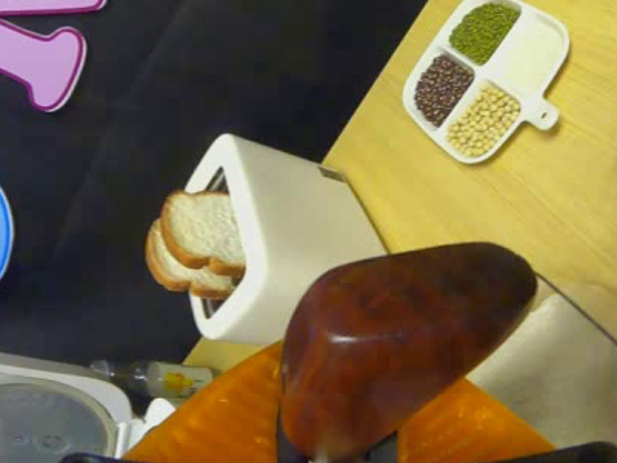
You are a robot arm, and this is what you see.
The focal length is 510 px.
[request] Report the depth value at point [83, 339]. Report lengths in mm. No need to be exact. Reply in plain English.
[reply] The distance between the lens and point [83, 339] is 755 millimetres.
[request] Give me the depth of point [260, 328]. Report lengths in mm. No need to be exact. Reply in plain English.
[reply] The distance between the lens and point [260, 328] is 417 millimetres.
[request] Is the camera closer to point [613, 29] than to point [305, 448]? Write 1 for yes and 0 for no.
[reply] 0
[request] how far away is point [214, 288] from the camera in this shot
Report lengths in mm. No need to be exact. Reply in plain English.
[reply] Point [214, 288] sits 411 millimetres from the camera.
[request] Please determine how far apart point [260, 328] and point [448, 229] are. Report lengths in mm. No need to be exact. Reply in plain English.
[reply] Measured in 3D, the distance from point [260, 328] to point [448, 229] is 188 millimetres.
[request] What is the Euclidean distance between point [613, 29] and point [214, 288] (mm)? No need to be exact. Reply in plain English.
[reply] The distance of point [613, 29] from point [214, 288] is about 406 millimetres.
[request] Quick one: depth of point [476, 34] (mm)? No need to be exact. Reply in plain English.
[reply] The depth of point [476, 34] is 421 millimetres.
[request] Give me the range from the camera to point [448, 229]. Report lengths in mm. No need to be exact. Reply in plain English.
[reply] Point [448, 229] lies at roughly 423 millimetres from the camera.
